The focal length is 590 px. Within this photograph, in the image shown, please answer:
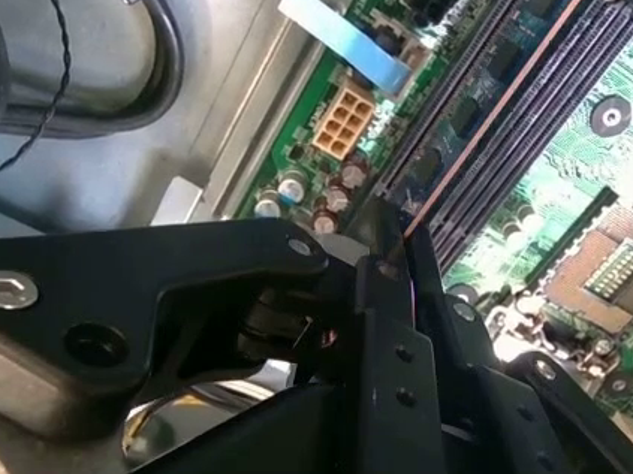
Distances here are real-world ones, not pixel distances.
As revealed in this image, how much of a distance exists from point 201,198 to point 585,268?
12.8 centimetres

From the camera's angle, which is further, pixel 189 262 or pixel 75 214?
pixel 75 214

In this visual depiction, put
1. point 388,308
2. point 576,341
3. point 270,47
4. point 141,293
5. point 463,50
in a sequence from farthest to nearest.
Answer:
1. point 576,341
2. point 270,47
3. point 463,50
4. point 388,308
5. point 141,293

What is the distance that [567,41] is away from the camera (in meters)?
0.15

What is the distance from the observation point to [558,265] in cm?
18.9

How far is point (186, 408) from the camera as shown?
24.4 centimetres

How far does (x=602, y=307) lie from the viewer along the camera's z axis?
19.5 cm

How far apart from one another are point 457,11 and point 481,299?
0.09 meters

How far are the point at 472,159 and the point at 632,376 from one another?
11.3cm

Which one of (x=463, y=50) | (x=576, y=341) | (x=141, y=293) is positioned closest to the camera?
(x=141, y=293)

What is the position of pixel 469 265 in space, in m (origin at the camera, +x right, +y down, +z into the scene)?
(0.051, 0.009, 0.193)

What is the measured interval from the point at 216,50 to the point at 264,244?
96 mm

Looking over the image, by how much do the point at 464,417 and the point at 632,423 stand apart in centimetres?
16.5

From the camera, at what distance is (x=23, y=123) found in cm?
18.0

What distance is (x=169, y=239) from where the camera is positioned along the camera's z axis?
0.10 m

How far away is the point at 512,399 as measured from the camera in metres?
0.09

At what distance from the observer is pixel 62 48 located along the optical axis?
0.604ft

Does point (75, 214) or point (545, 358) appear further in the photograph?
point (75, 214)

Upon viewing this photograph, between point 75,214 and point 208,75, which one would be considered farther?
point 75,214

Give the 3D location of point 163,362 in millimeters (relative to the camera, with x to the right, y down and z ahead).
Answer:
(-23, 20, 93)

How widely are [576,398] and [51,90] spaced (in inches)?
6.77

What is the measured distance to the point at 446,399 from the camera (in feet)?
0.33

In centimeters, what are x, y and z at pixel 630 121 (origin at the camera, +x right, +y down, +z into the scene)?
(9.2, -3.4, 16.7)
